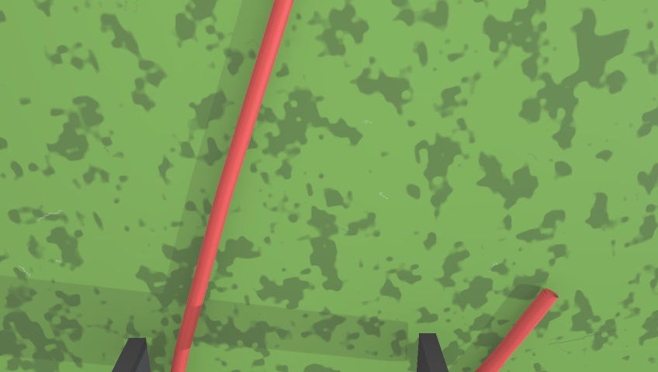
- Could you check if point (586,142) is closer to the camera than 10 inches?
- yep
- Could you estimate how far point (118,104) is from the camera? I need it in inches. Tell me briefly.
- Relative to the camera, point (118,104) sits at a depth of 5.5 inches.
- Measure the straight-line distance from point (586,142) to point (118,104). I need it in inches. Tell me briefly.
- The distance of point (586,142) from point (118,104) is about 4.7 inches.
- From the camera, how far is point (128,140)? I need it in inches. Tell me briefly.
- Relative to the camera, point (128,140) sits at a depth of 5.6 inches.
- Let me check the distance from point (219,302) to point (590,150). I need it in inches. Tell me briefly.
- The actual distance between point (219,302) and point (590,150) is close to 4.3 inches.
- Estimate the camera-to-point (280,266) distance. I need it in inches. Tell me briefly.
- In this image, the depth of point (280,266) is roughly 6.2 inches.
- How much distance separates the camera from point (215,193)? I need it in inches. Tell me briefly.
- The camera is separated from point (215,193) by 5.9 inches.
